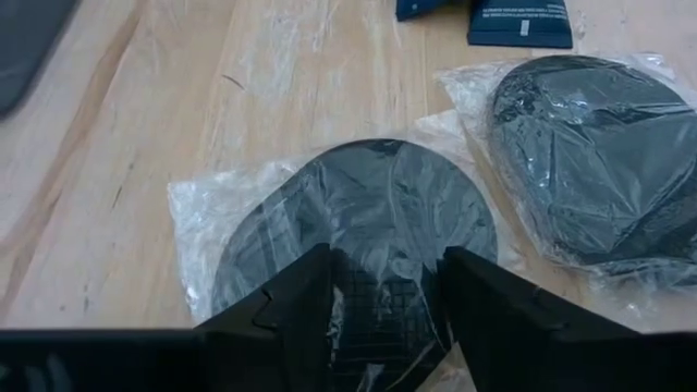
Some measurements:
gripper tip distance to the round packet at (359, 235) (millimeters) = 19
